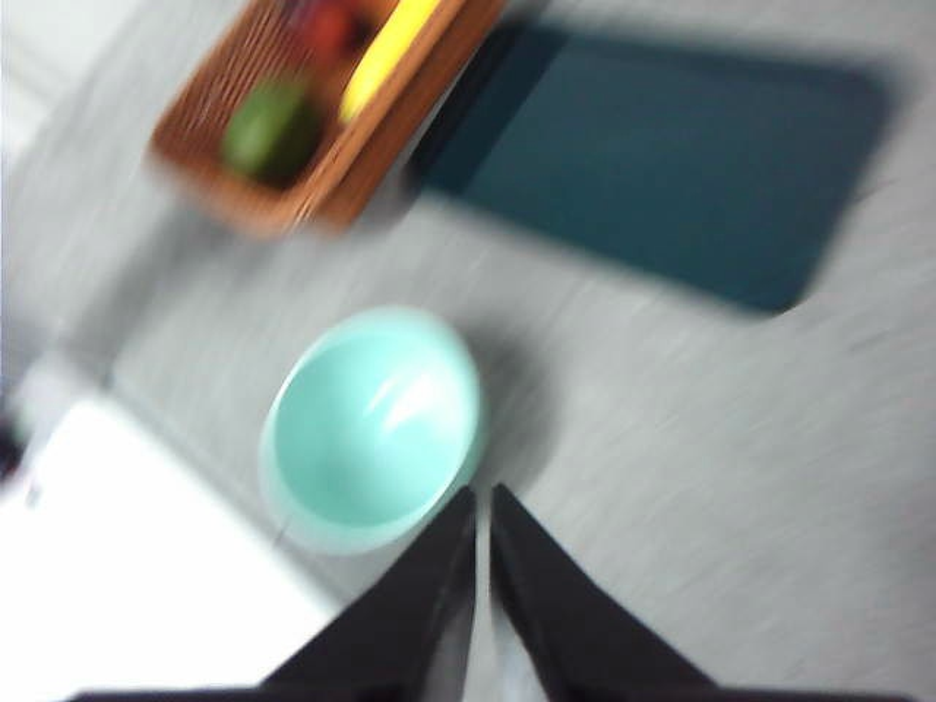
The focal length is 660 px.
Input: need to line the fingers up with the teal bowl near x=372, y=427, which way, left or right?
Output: left
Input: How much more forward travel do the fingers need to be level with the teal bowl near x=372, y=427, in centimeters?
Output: 24.0
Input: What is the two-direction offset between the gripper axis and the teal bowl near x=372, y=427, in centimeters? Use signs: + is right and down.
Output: [-6.4, 11.1]
